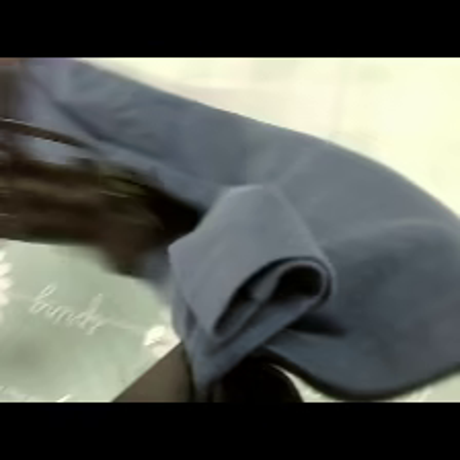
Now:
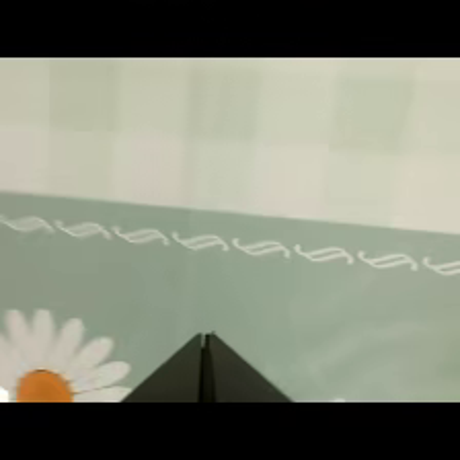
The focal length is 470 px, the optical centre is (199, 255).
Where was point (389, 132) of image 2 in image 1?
out of view
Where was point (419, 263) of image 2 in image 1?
out of view
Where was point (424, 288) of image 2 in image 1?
out of view
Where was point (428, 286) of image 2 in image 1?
out of view
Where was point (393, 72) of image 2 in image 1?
out of view
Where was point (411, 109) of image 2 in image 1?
out of view
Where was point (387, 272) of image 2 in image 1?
out of view
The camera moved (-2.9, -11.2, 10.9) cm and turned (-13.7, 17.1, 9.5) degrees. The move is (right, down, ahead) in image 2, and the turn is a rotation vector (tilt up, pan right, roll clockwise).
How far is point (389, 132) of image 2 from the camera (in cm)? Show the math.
Match in image 1: out of view, so can't triangulate
Estimated depth ≈ 29.0 cm
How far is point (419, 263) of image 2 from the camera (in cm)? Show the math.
Match in image 1: out of view, so can't triangulate
Estimated depth ≈ 30.0 cm
